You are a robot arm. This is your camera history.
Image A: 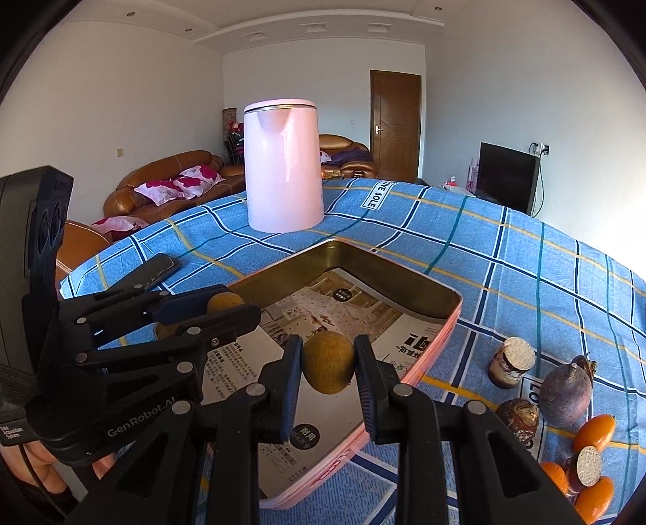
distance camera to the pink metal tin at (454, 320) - 16cm.
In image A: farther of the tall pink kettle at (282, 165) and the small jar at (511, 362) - The tall pink kettle.
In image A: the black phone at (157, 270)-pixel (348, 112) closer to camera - The black phone at (157, 270).
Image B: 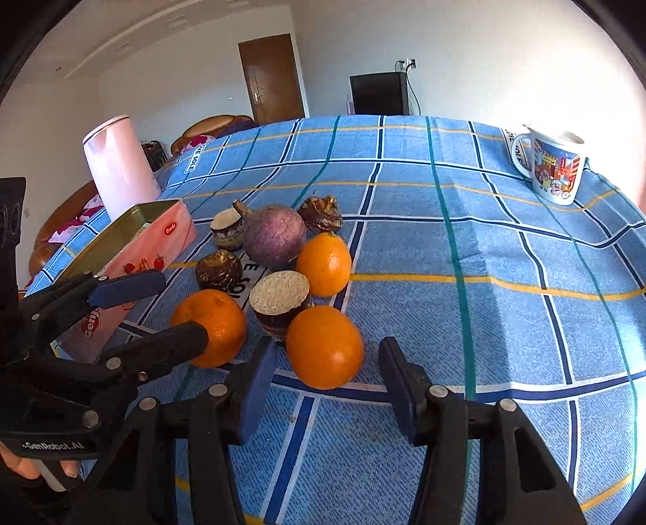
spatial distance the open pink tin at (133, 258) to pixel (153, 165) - 400cm.
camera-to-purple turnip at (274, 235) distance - 16cm.
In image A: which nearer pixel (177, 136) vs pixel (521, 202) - Pixel (521, 202).
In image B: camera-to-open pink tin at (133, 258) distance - 18cm.
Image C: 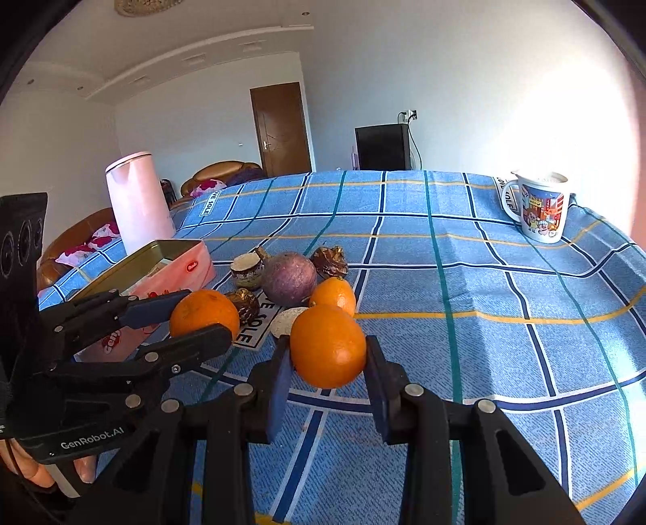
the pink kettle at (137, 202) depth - 39cm.
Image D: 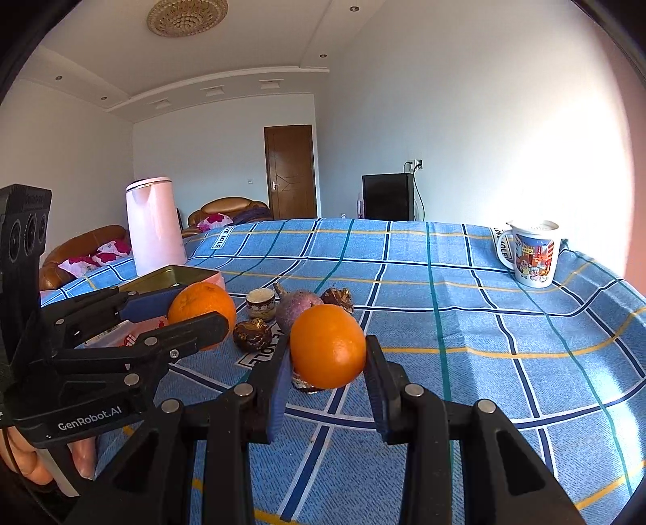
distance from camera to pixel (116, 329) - 16cm.
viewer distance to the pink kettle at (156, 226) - 44cm.
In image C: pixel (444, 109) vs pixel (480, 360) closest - Pixel (480, 360).
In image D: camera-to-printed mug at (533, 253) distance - 27cm.
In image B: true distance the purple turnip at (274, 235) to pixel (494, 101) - 131cm.
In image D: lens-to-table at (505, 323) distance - 22cm.
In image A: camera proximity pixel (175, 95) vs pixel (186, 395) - Pixel (186, 395).
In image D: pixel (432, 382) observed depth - 16cm.
